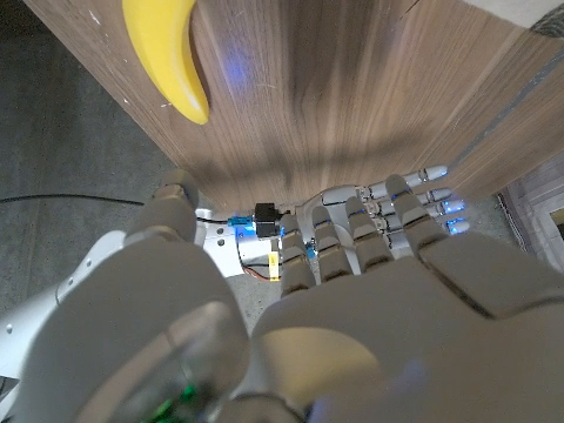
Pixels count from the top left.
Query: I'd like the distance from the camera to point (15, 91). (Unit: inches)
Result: 41.2 in
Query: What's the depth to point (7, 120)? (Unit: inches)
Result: 39.8 in
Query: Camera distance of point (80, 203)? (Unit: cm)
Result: 90.6 cm
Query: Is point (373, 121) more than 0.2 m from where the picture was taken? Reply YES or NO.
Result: YES
